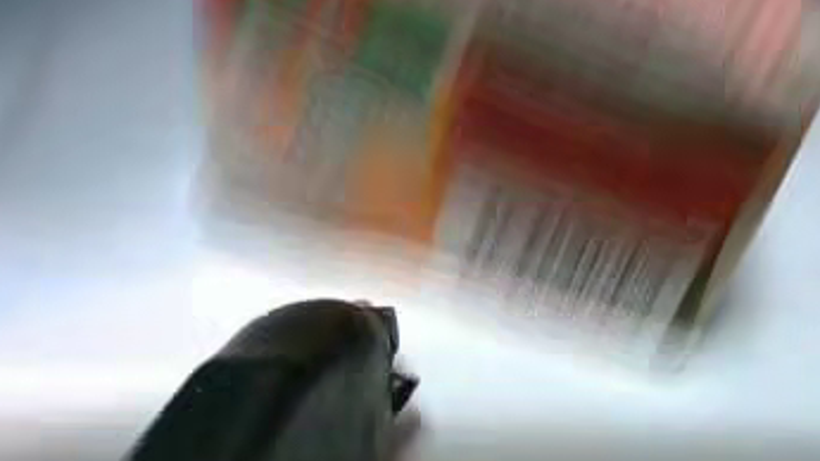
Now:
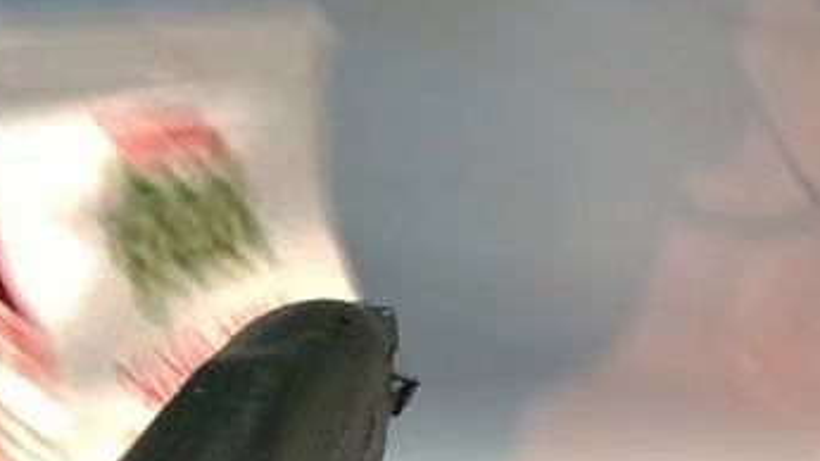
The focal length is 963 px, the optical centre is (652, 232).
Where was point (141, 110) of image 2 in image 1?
out of view
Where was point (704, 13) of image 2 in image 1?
out of view
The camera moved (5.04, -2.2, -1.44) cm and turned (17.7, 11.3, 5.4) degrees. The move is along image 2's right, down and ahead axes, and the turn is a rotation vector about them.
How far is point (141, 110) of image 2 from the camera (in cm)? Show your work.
Match in image 1: out of view, so can't triangulate
Depth ~ 16.4 cm
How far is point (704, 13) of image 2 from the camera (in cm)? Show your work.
Match in image 1: out of view, so can't triangulate
Depth ~ 32.9 cm
